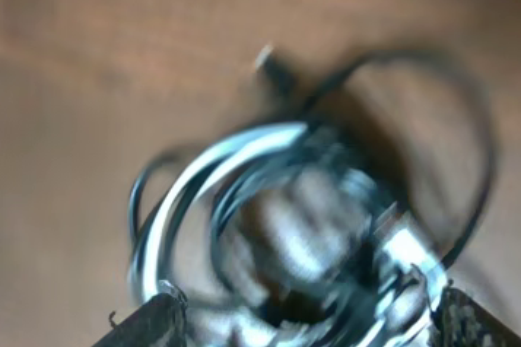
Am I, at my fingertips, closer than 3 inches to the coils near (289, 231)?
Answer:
No
